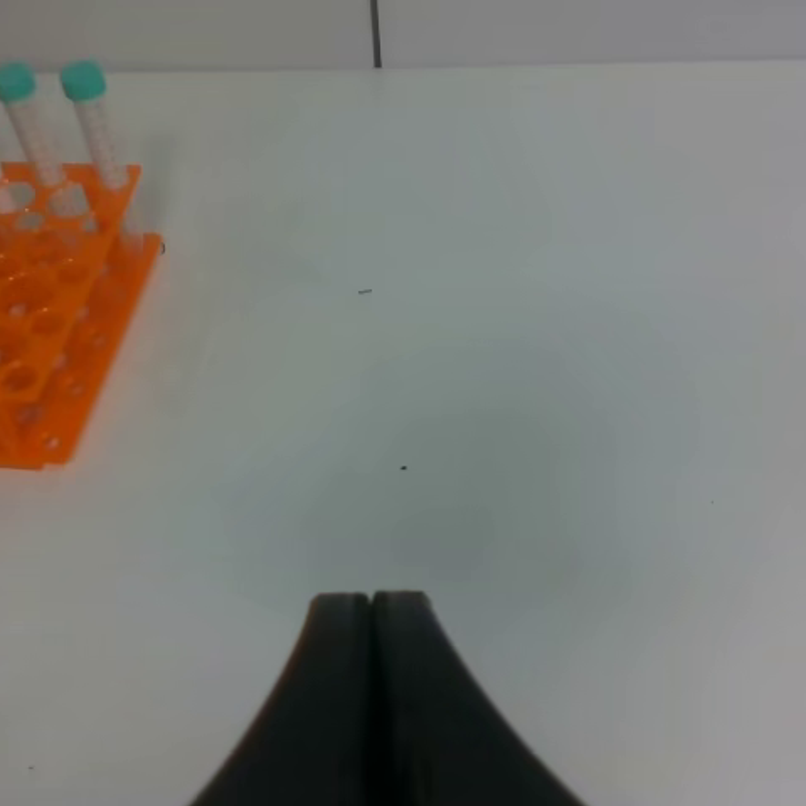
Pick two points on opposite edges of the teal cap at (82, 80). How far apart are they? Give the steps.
Actual size ~ 2.0 cm
Edges: (62, 87), (102, 74)
Apparent size = sqrt((102 - 62)**2 + (87 - 74)**2) = 42 px
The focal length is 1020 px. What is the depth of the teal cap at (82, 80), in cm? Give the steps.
Depth = focal length * actual size / apparent size = 1020 * 2.0 / 42 = 48.6 cm
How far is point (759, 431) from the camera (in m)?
0.475
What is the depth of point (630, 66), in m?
0.683
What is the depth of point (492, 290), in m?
0.552
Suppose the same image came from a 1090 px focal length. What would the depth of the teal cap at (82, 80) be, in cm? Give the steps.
Depth = focal length * actual size / apparent size = 1090 * 2.0 / 42 = 51.9 cm
